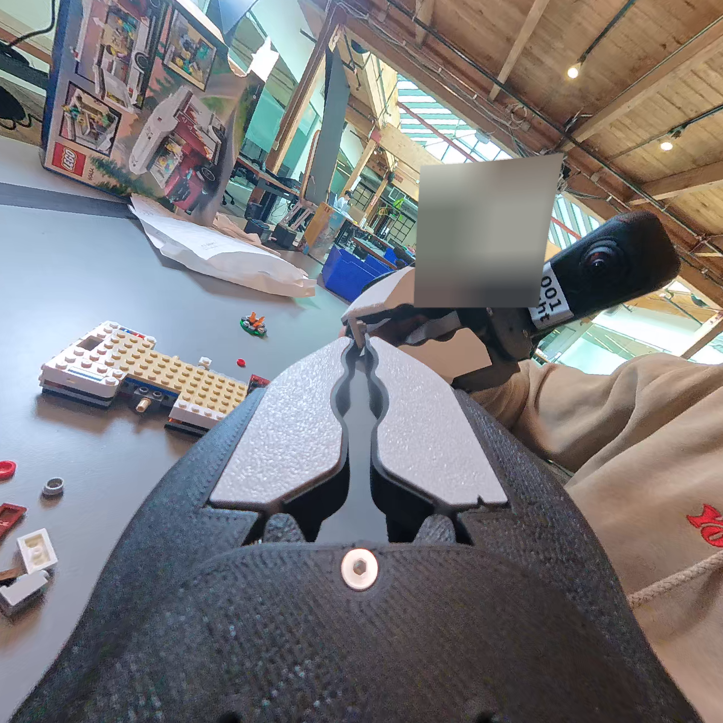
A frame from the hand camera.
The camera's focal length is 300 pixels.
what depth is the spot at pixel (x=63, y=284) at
The distance from the camera to the spot at pixel (x=63, y=284) is 251 millimeters.
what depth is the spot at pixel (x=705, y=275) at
The distance from the camera to the spot at pixel (x=705, y=275) is 4355 millimeters.
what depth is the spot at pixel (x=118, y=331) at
The distance from the camera to the spot at pixel (x=118, y=331) is 214 millimeters.
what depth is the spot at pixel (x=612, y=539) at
The distance from the camera to the spot at pixel (x=612, y=539) is 220 millimeters.
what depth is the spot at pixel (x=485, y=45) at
The distance from the camera to the spot at pixel (x=485, y=45) is 3806 millimeters.
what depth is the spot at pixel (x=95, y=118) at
The distance from the camera to the spot at pixel (x=95, y=118) is 402 millimeters.
